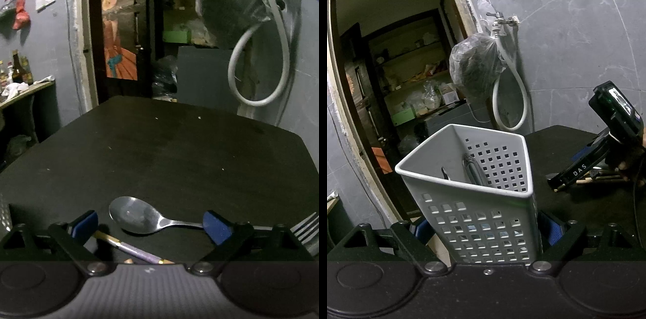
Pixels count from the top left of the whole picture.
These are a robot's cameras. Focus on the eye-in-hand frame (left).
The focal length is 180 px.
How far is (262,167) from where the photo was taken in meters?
0.231

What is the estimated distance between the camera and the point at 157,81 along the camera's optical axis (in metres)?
1.506

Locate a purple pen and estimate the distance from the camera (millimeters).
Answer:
(138,252), 130 millimeters

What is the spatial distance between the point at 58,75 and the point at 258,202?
3.344 ft

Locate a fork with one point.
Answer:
(307, 228)

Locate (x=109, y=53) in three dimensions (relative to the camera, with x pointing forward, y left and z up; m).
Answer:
(1.489, 0.461, 1.025)

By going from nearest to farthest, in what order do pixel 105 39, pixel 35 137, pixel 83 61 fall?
1. pixel 83 61
2. pixel 35 137
3. pixel 105 39

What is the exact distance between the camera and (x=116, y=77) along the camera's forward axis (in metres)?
1.604

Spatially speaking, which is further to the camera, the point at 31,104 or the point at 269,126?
the point at 31,104

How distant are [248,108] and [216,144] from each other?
0.410m

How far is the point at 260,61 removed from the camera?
46.8cm

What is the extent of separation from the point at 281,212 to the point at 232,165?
0.308ft

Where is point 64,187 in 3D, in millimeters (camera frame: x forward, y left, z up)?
(197, 115, -33)

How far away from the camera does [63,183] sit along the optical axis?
0.662 feet

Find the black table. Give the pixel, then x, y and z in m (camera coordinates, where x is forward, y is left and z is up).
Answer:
(172, 147), at (0.267, -0.019, 0.018)

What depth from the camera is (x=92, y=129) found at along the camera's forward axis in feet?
1.043

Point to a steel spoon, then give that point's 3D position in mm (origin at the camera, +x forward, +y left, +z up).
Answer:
[140,218], at (154, 16, -52)

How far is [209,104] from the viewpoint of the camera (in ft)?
3.186

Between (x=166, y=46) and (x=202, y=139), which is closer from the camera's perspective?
(x=202, y=139)

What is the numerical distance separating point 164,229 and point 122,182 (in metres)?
0.078

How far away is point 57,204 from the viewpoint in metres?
0.175
